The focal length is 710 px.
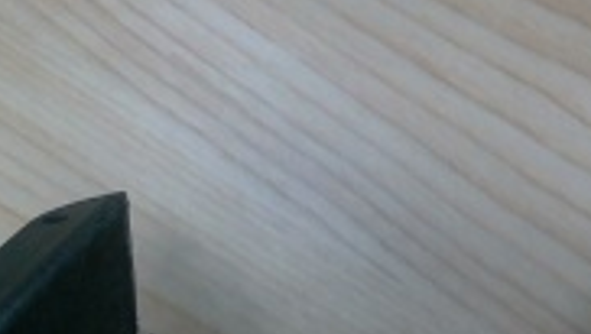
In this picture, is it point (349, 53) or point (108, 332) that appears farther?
point (349, 53)

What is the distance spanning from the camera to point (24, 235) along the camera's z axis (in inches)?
3.22

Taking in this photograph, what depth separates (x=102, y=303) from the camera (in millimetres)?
83

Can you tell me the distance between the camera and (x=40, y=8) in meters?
0.147

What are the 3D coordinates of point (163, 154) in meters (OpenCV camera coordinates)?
(-0.023, -0.002, 0.128)

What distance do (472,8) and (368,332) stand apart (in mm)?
71

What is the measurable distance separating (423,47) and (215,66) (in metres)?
0.040

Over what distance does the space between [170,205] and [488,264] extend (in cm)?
5.5

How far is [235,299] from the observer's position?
11.4cm

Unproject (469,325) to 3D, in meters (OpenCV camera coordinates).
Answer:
(0.028, 0.025, 0.109)

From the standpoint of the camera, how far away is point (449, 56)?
0.136m

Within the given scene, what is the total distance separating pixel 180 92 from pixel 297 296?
0.046 m

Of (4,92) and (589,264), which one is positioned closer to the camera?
(589,264)

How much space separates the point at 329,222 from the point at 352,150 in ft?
0.048

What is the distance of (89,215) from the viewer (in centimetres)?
8.6

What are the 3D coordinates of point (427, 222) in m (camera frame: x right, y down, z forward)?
(0.023, 0.009, 0.119)

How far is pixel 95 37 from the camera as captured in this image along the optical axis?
5.61 inches

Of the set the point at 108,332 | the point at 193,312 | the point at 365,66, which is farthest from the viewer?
the point at 365,66

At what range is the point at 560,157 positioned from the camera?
0.124 metres

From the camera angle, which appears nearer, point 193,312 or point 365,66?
point 193,312

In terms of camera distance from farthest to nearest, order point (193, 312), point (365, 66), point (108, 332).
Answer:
point (365, 66) > point (193, 312) > point (108, 332)

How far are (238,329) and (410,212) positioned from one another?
35mm

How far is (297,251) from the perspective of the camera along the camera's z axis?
118 mm
